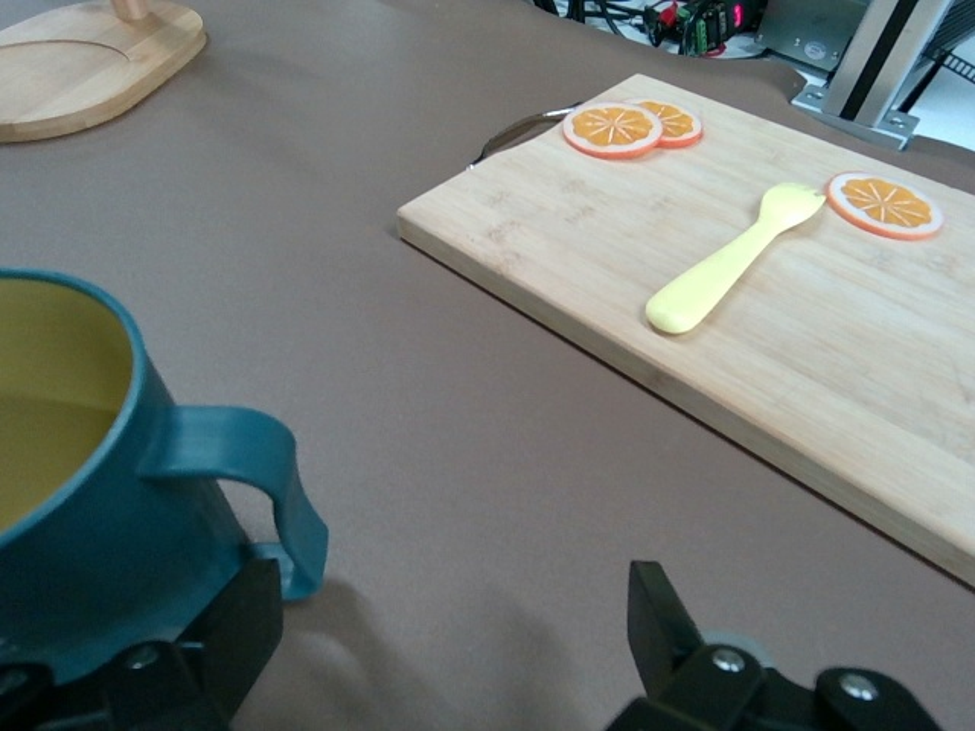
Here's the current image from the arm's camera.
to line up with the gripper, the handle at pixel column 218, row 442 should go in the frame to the right.
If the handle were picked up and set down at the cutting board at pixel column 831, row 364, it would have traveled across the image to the right.
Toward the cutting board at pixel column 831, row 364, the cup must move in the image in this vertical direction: up.
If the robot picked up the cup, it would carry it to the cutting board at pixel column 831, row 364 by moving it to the right in the frame.
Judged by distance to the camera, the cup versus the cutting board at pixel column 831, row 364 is closer.
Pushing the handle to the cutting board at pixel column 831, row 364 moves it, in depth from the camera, farther
